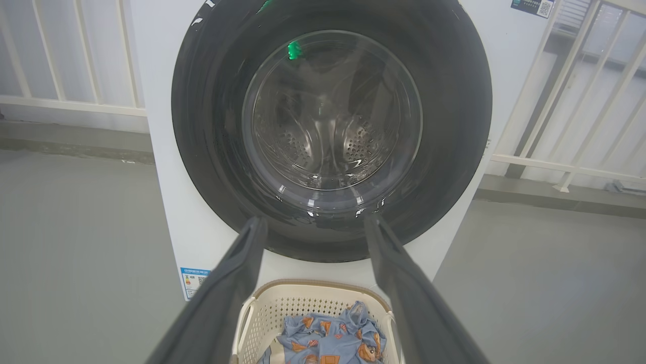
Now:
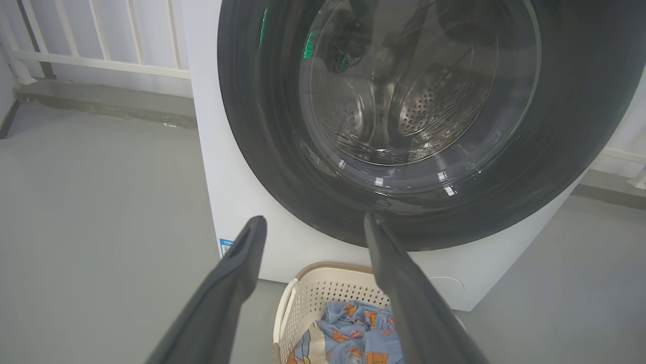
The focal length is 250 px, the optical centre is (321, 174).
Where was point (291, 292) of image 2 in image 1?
[249, 309]
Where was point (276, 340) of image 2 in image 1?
[235, 352]
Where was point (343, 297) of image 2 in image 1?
[301, 311]
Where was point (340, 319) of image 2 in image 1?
[298, 331]
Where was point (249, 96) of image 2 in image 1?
[201, 139]
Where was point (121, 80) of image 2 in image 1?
[77, 119]
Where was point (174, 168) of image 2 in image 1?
[133, 204]
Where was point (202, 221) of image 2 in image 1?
[163, 254]
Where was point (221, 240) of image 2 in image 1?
[182, 269]
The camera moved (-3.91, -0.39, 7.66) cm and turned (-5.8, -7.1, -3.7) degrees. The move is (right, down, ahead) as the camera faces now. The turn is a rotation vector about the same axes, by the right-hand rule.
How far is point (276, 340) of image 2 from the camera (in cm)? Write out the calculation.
Match in image 1: (235, 352)
Lens distortion: small
Without the rotation = (235, 352) rotated by (5.8, 7.1, 3.7) degrees = (263, 307)
Parallax in y = 307 - 340 = -33 px
Pixels from centre = 307 - 174 = 133 px
Depth = (focal length · move down - pixels from centre · move ahead) / parallax = (250 · (-0.39) - 133 · 7.66) / (-33) = (-97.5 - 1018.78) / (-33) = -1116.28 / (-33) = 33.8 cm
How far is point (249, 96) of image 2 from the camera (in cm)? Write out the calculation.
Match in image 1: (201, 139)
Lens distortion: small
Without the rotation = (201, 139) rotated by (5.8, 7.1, 3.7) degrees = (238, 109)
Parallax in y = 109 - 96 = 13 px
Pixels from centre = 109 - 174 = -65 px
Depth = (focal length · move down - pixels from centre · move ahead) / parallax = (250 · (-0.39) - (-65) · 7.66) / 13 = (-97.5 - (-497.9)) / 13 = 400.4 / 13 = 30.8 cm
